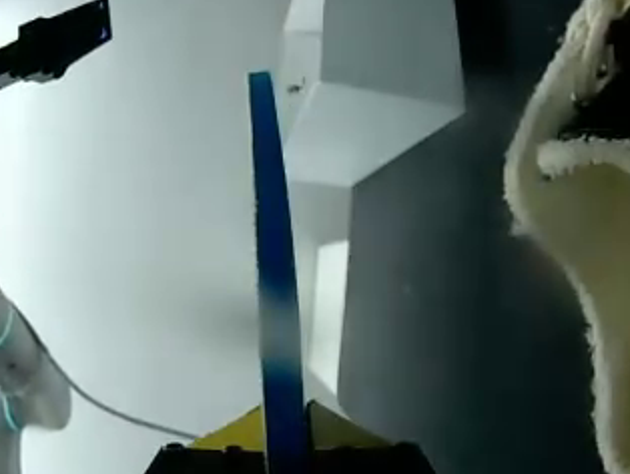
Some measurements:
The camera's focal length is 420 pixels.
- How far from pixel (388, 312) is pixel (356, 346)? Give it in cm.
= 13.4
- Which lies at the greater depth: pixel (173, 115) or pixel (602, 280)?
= pixel (173, 115)
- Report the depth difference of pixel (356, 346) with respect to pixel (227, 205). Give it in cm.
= -89.5
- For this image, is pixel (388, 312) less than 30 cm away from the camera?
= No.
